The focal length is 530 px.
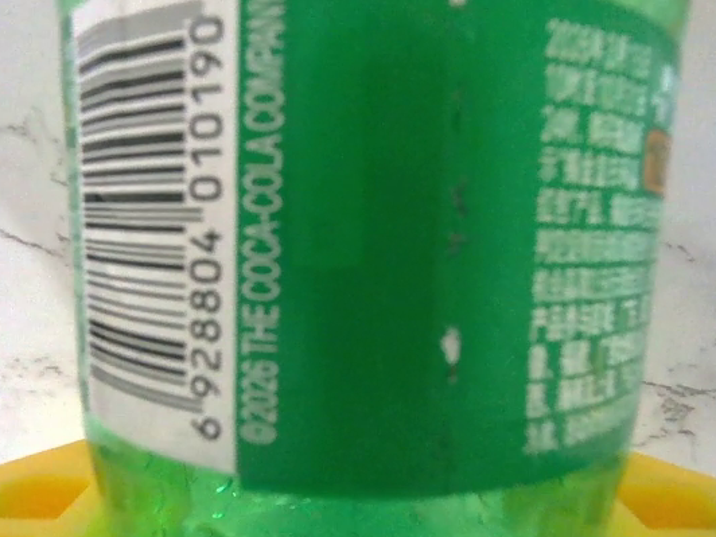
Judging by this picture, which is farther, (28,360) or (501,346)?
(28,360)

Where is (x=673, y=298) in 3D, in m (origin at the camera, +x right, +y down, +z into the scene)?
(0.057, 0.005, 0.096)

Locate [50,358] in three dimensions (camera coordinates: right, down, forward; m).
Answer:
(-0.058, 0.017, 0.097)

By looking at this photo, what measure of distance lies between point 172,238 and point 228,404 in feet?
0.058

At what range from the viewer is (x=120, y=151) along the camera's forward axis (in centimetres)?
5.6

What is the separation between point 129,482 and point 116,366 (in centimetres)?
1.4

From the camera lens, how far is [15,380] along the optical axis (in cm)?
9.7

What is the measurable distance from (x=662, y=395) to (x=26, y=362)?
119 millimetres

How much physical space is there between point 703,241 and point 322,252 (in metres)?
0.079

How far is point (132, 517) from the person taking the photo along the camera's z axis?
0.194ft

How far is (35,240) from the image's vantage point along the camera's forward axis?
95 mm

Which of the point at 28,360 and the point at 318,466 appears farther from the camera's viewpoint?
the point at 28,360

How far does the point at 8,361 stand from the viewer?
0.318 ft

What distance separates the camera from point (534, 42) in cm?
5.1

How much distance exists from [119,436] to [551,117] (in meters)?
0.059

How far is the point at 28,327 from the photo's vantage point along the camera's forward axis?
0.316 feet

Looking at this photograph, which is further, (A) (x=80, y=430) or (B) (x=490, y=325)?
(A) (x=80, y=430)

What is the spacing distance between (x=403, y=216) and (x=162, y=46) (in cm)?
2.9

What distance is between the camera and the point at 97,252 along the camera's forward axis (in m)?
0.059

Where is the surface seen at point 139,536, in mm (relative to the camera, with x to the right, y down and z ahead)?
(-26, 31, 59)

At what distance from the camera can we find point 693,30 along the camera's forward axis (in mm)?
92
